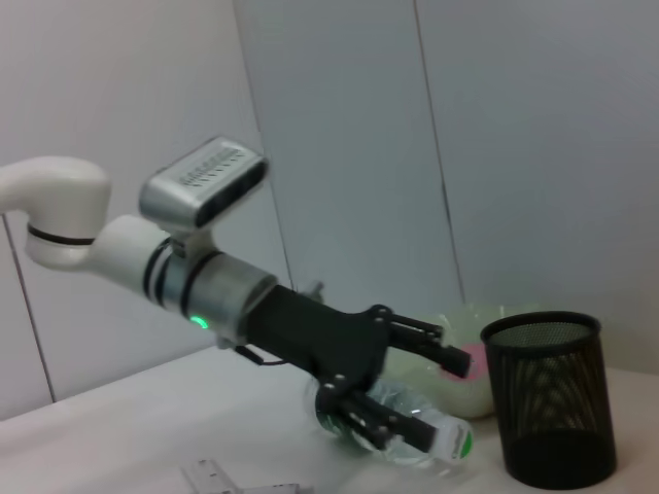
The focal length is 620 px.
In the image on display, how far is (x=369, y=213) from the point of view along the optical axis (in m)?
0.861

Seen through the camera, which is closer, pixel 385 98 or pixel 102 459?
pixel 102 459

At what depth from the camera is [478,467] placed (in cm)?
47.9

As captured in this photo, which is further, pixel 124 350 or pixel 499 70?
pixel 124 350

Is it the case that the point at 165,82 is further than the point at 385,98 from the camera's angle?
Yes

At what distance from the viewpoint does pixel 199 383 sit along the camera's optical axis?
81.8 cm

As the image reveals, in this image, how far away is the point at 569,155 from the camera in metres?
0.600

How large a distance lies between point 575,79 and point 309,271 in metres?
0.548

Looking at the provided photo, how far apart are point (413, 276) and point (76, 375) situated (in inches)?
19.22

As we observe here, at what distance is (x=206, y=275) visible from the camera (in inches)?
17.75

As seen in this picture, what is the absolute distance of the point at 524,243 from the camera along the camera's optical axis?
2.177 ft

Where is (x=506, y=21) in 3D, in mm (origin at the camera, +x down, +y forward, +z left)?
(-226, 624, -168)

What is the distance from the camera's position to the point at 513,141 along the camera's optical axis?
2.120ft

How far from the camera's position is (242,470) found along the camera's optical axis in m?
0.546

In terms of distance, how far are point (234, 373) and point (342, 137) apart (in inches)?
13.95

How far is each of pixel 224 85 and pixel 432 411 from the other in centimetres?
68.8

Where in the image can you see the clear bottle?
(411, 404)

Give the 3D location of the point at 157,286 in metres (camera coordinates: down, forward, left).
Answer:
(0.028, 0.463, 0.133)
